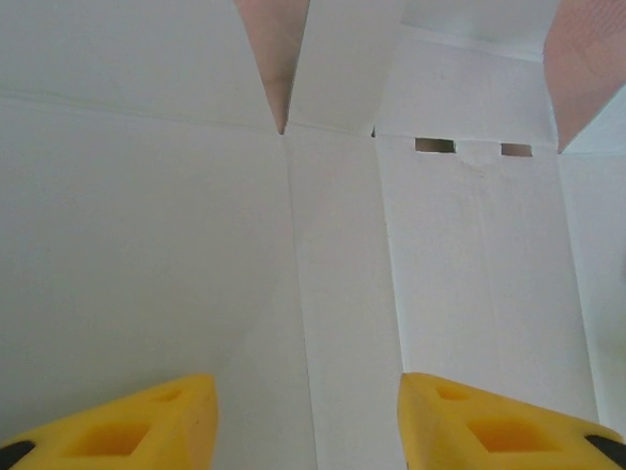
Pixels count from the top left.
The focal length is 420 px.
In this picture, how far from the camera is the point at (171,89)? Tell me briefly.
The camera is separated from the point at (171,89) by 0.105 meters.
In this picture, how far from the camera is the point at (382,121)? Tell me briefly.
The camera is separated from the point at (382,121) by 0.154 meters.
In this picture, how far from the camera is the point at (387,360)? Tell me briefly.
The camera is separated from the point at (387,360) by 0.139 meters.
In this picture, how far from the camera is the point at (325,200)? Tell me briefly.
The camera is separated from the point at (325,200) by 0.132 meters.
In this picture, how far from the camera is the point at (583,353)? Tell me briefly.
The camera is separated from the point at (583,353) by 0.193 meters.
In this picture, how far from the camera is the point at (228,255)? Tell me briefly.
The camera is separated from the point at (228,255) by 0.108 meters.
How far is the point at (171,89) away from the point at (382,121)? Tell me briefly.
Measured point to point, the point at (171,89) and the point at (382,121) are 0.078 meters apart.
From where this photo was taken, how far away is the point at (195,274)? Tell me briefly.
From the viewpoint of this photo, the point at (195,274) is 0.102 meters away.
